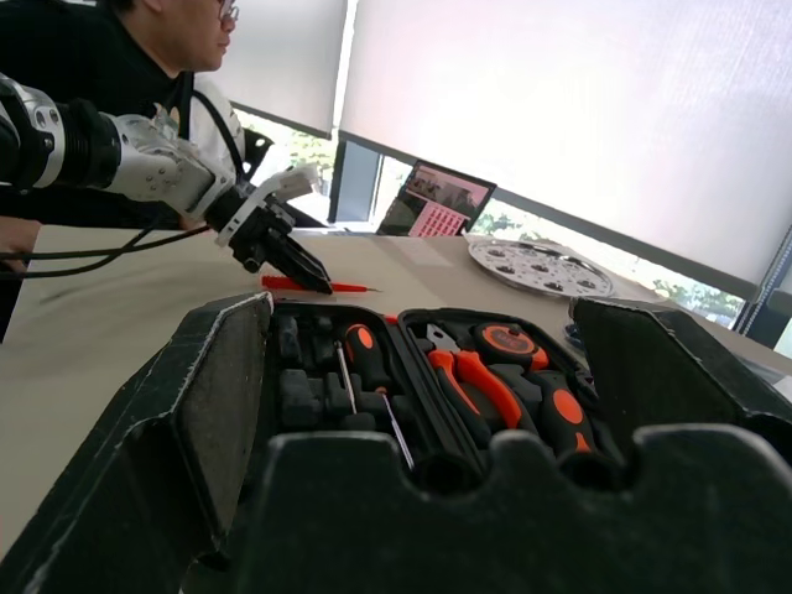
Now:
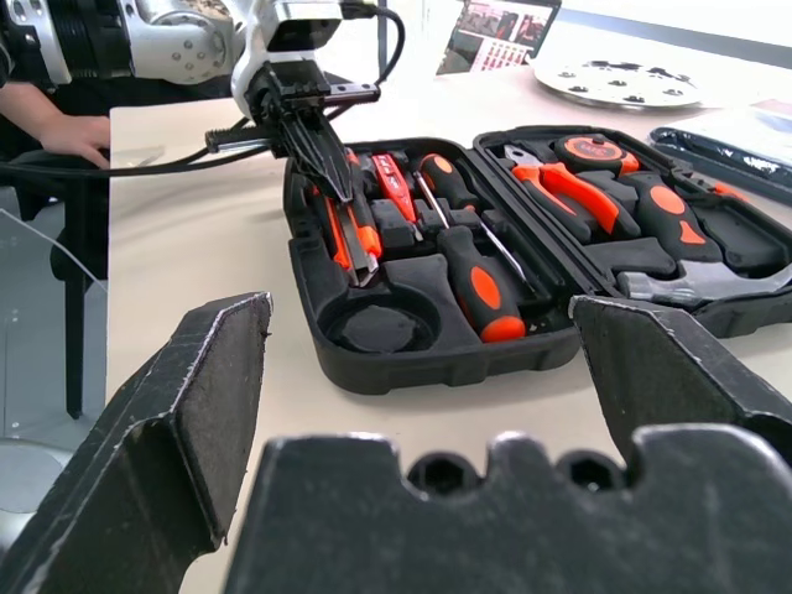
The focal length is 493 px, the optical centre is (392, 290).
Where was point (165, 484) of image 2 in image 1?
on the gripper
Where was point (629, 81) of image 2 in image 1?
[550, 267]
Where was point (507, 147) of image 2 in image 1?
[430, 326]
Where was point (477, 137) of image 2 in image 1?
[402, 313]
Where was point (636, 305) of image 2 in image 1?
on the gripper
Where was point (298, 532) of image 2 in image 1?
on the gripper
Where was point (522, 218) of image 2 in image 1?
[429, 411]
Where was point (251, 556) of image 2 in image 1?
on the gripper
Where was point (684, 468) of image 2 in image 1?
on the gripper
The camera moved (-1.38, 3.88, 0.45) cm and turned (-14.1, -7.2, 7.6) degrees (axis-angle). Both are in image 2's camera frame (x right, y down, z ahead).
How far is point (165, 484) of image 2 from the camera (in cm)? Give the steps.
Match in image 1: it moves with the camera, so can't triangulate
Depth ≈ 6.1 cm
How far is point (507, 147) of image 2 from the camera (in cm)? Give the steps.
Match in image 1: (430, 326)
Lens distortion: small
With the camera's turn undone = (430, 326) rotated by (14.1, 7.2, -7.6) degrees = (491, 194)
Parallax in y = 194 − 147 = 47 px
Pixels from centre = 194 − 290 = -96 px
Depth = (focal length × move down − pixels from centre × move ahead) ÷ parallax = (493 × 3.88 − (-96) × 0.45) ÷ 47 = (1912.84 − (-43.2)) ÷ 47 = 1956.04 ÷ 47 = 41.6 cm
